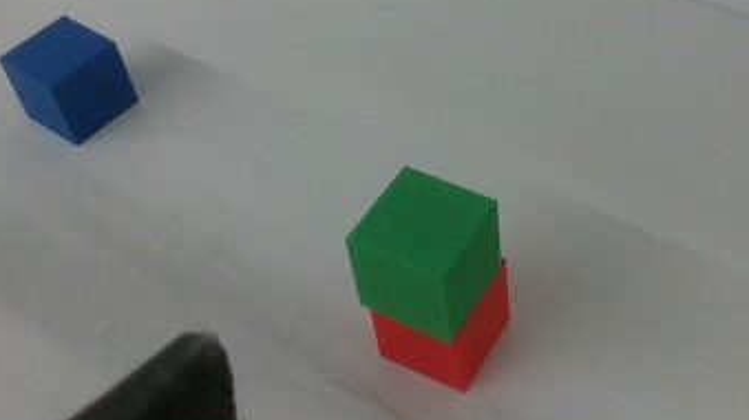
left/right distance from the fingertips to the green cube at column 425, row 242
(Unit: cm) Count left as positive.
3.4

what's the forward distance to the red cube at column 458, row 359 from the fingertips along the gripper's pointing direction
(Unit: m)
0.315

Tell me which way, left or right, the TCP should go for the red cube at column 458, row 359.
left

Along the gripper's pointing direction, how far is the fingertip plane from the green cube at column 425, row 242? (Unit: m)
0.299

